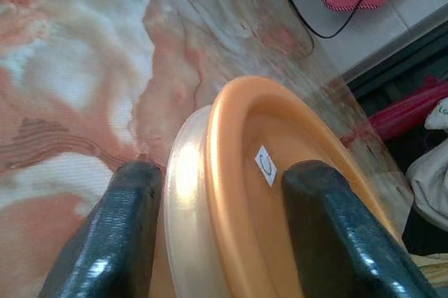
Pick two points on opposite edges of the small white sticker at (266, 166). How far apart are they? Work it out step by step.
True size ≈ 1.2 cm
Edges: (258, 151), (274, 179)
Apparent size = sqrt((274 - 258)^2 + (179 - 151)^2) = 32 px
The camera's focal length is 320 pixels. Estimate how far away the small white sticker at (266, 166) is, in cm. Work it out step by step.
Depth = focal length * true size / apparent size = 320 * 1.2 / 32 = 12.0 cm
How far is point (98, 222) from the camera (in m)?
0.071
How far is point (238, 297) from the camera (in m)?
0.061
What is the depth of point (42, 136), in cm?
11.0
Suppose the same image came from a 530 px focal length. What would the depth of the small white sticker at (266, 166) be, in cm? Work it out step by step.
Depth = focal length * true size / apparent size = 530 * 1.2 / 32 = 19.9 cm
